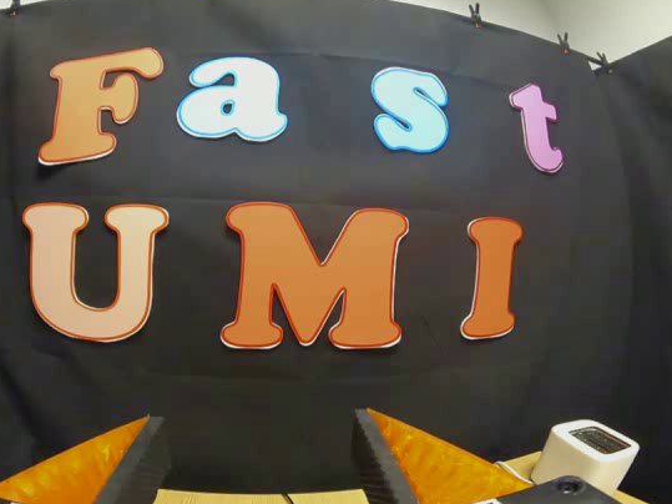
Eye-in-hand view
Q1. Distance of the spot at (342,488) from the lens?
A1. approx. 78 centimeters

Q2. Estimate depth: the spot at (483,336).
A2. approx. 86 centimeters

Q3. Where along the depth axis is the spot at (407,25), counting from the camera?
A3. approx. 93 centimeters

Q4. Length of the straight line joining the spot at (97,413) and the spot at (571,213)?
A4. approx. 126 centimeters

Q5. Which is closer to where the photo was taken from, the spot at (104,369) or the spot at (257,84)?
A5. the spot at (104,369)

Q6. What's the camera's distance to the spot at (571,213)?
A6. approx. 95 centimeters

